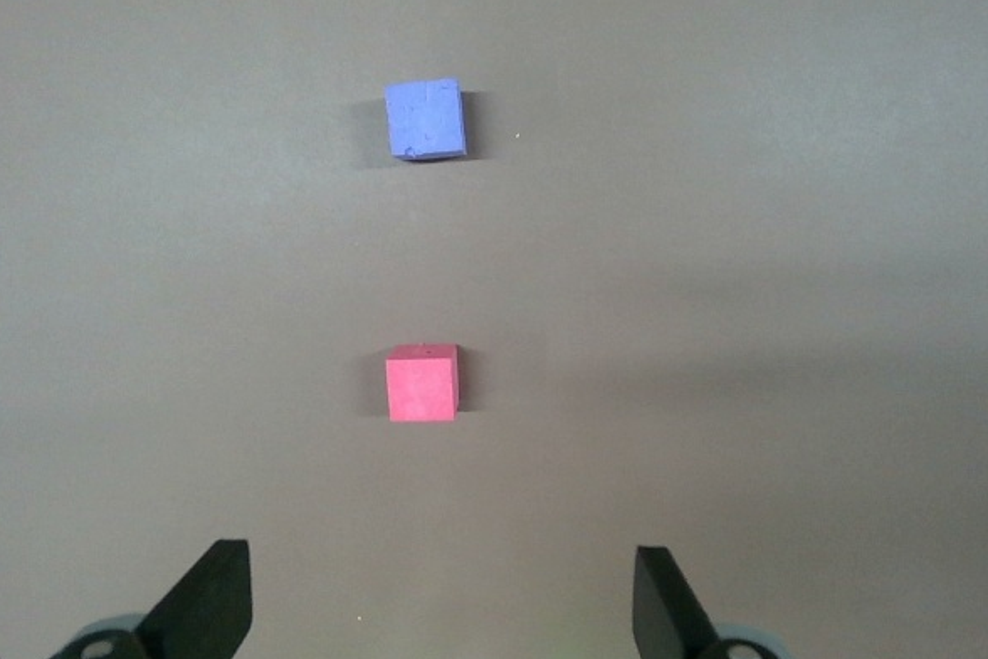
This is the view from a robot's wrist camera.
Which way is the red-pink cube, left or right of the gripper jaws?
left
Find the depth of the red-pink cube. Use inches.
23.4 in
